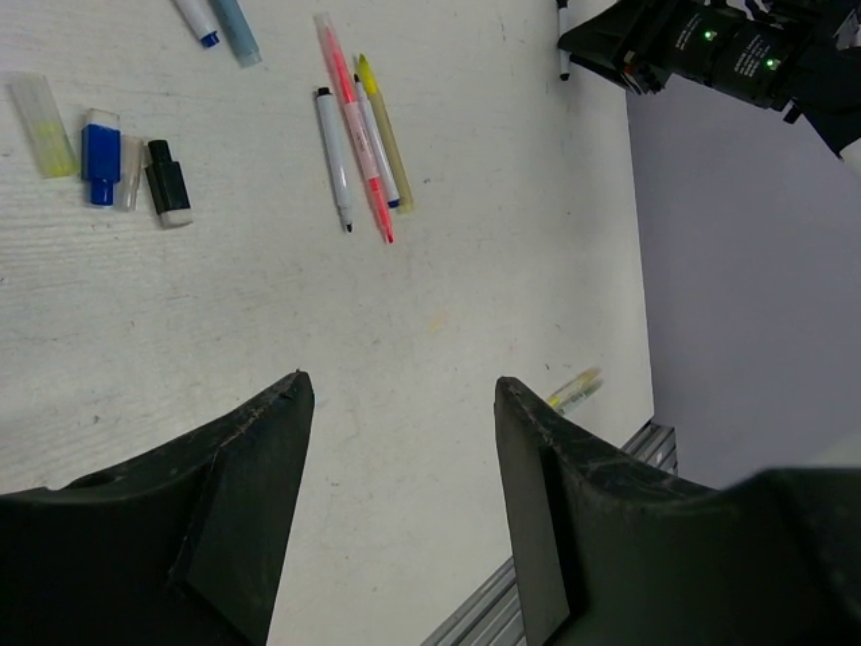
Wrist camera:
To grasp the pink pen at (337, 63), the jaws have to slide left.
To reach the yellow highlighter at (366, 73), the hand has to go left.
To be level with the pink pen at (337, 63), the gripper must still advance 25.5 cm.
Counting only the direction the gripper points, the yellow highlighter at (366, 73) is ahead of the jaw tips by 26.6 cm.
